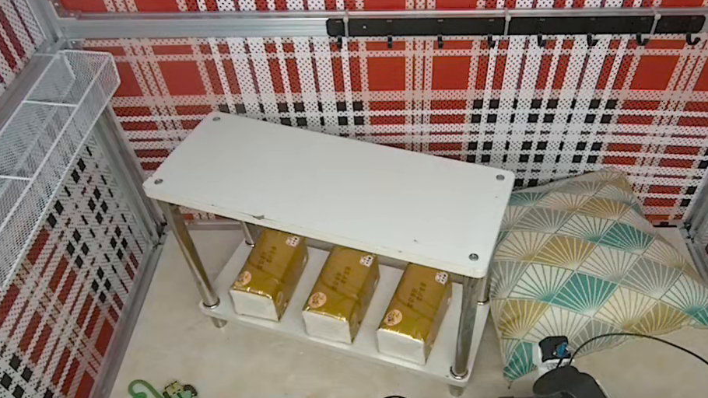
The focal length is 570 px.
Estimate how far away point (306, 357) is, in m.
1.02
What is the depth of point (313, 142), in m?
0.88
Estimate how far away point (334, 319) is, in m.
0.92
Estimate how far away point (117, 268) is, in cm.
114.8
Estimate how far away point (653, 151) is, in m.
1.16
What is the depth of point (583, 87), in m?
1.04
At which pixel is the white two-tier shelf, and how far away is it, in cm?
(380, 254), 73.9 cm
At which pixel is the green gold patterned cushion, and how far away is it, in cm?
(580, 259), 95.3 cm
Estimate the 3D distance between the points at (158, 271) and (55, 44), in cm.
44.5
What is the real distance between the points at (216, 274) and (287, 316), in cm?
17.9
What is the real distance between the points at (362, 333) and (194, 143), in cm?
40.6
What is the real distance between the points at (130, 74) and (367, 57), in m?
0.42
